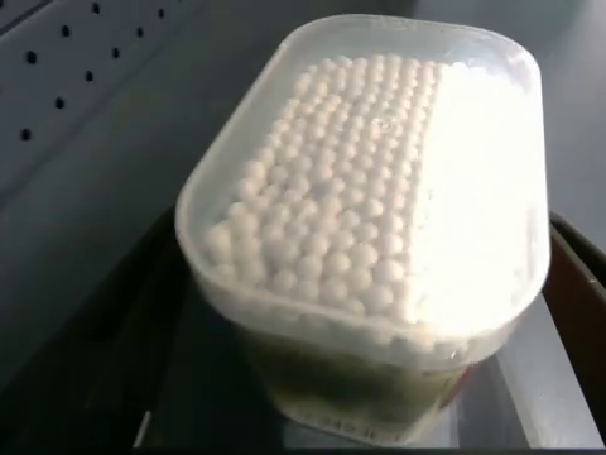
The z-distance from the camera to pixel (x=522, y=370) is 0.122 meters.
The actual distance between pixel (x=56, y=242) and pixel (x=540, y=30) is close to 0.283 meters.
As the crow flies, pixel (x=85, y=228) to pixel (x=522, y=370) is 0.184 meters.
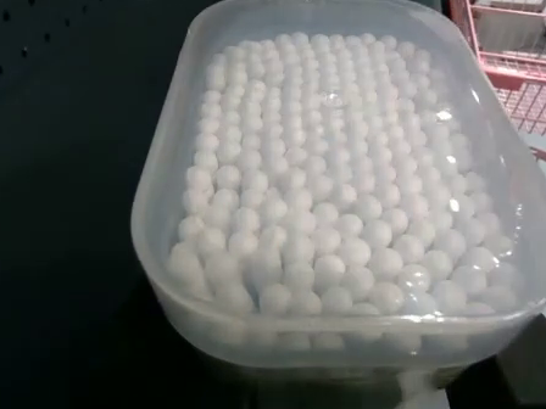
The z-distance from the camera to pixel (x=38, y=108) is 0.266 meters.
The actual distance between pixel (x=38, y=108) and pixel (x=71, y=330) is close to 0.165 meters.
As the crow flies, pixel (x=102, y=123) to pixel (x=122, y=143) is 0.025 meters.
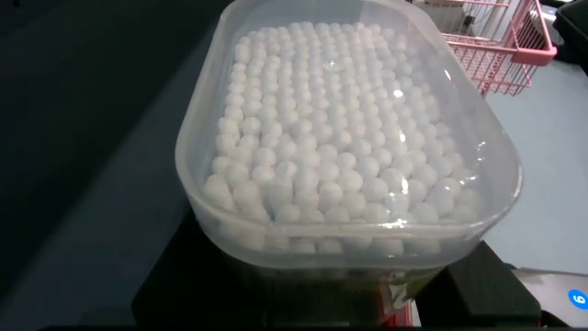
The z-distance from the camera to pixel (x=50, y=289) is 0.122 meters.
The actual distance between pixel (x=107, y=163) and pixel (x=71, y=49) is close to 0.126 meters.
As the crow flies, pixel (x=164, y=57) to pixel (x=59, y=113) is 0.077 meters.
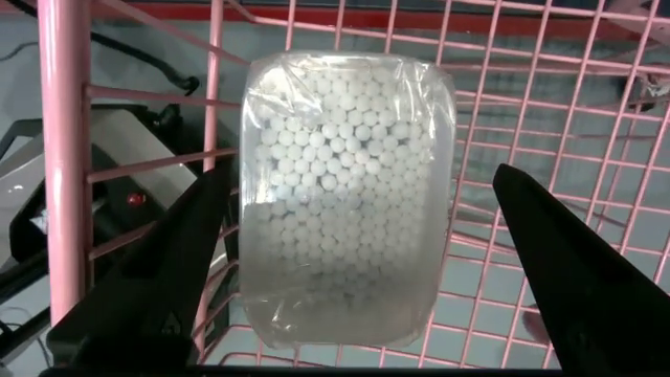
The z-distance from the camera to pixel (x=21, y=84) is 0.958 meters.
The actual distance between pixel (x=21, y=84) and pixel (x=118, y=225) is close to 0.633 meters.
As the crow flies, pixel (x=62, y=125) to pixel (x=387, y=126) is 0.085 meters.
